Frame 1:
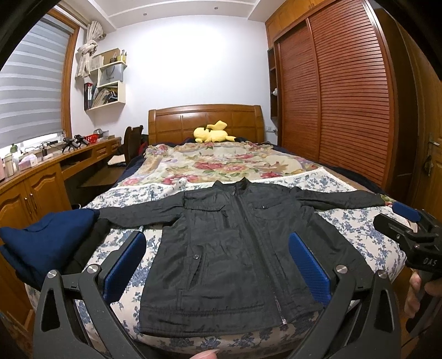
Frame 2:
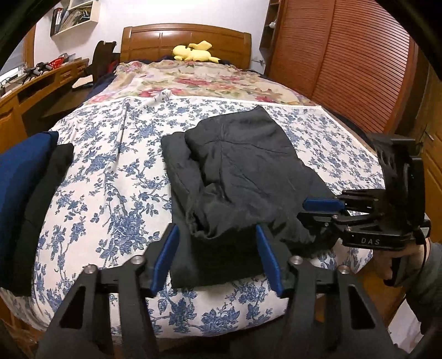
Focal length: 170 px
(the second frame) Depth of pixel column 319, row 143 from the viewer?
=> Depth: 0.515 m.
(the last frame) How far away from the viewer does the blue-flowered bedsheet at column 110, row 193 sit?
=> 0.218 m or so.
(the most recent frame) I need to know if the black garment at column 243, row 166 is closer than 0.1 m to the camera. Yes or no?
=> no
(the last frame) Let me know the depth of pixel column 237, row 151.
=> 0.254 m from the camera.
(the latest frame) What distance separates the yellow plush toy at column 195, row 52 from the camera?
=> Estimated at 1.226 m.
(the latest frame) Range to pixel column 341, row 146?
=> 0.527 m.
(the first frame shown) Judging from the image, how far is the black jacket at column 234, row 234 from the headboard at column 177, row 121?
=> That's roughly 1.743 m.
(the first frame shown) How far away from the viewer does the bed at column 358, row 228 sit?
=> Approximately 0.387 m.
